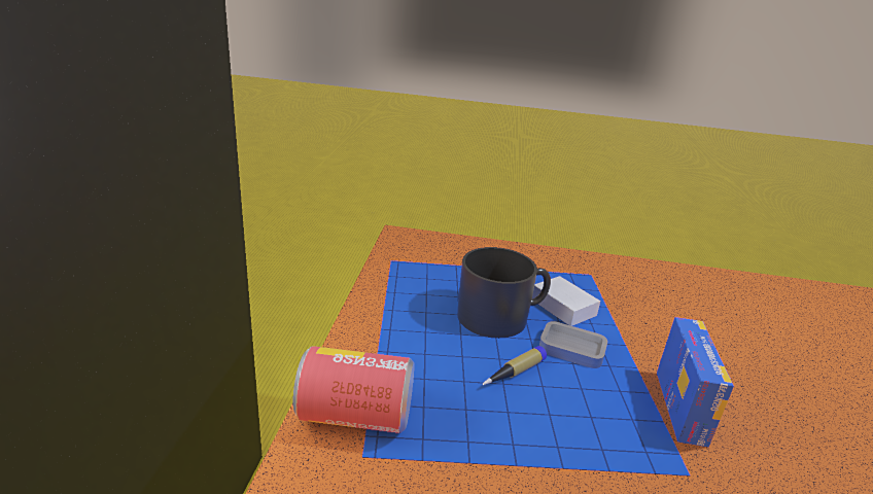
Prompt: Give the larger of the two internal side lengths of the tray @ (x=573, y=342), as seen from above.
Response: About 68 mm.

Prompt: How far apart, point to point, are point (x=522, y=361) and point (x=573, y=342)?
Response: About 100 mm.

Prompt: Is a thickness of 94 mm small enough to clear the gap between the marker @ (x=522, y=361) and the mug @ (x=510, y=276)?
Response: No.

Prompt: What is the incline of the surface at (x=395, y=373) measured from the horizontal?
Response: About 16 deg.

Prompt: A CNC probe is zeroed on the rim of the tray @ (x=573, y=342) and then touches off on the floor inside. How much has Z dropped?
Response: About 9 mm.

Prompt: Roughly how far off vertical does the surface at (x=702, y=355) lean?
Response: About 90 deg.

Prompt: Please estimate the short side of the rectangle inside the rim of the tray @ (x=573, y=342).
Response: About 44 mm.

